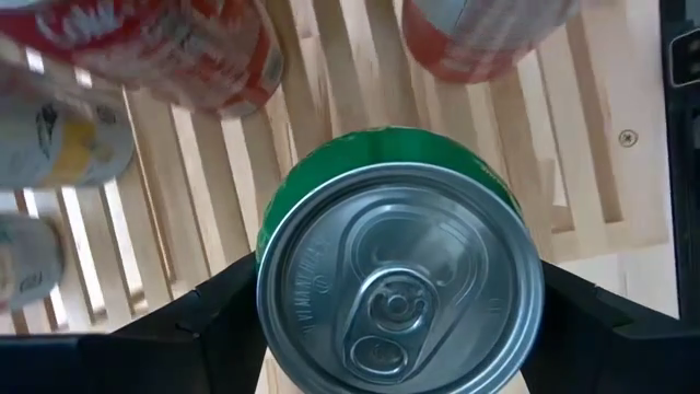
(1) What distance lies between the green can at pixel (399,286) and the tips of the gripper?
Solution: about 3.4 centimetres
